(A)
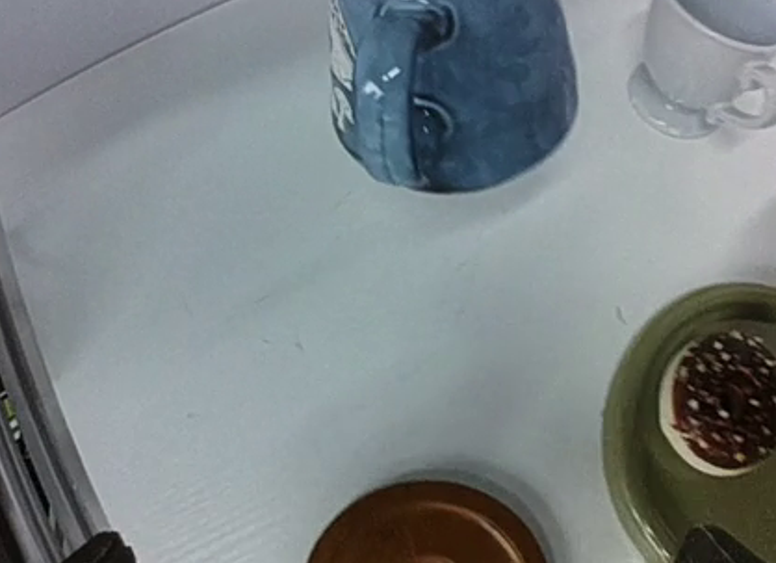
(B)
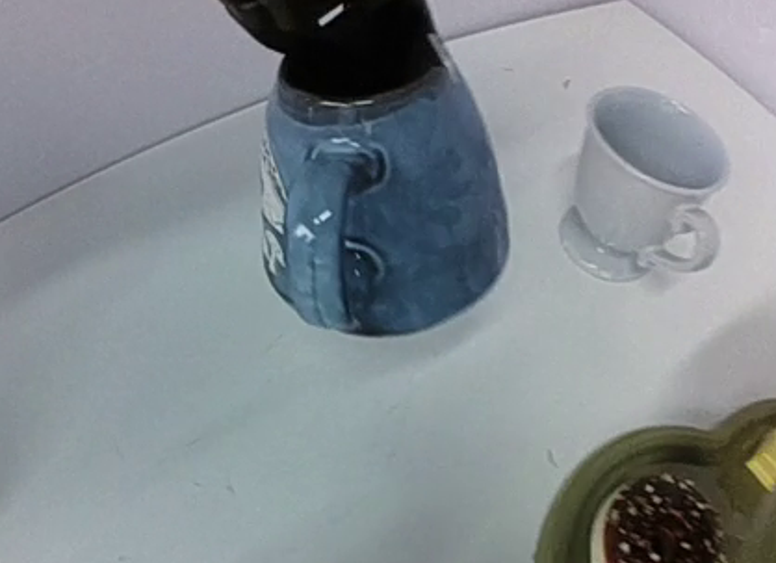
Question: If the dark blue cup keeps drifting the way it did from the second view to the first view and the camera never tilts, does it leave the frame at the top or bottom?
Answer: top

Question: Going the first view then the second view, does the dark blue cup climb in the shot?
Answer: no

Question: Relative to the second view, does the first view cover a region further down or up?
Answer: down

